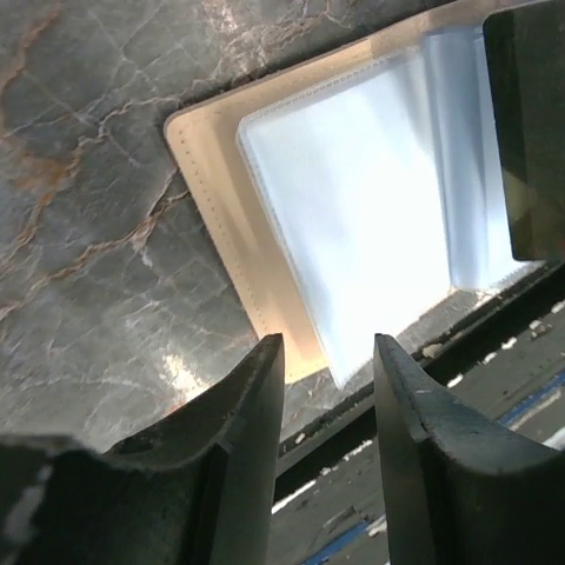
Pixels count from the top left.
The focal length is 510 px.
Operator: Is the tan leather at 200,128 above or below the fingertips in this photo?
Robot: The tan leather at 200,128 appears above the fingertips in the photo.
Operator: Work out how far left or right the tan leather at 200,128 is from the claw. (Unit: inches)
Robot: About 1.3in to the left, I think.
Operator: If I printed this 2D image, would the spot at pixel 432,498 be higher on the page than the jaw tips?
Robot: No.
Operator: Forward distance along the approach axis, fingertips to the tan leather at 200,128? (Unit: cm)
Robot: Approximately 3.1cm.
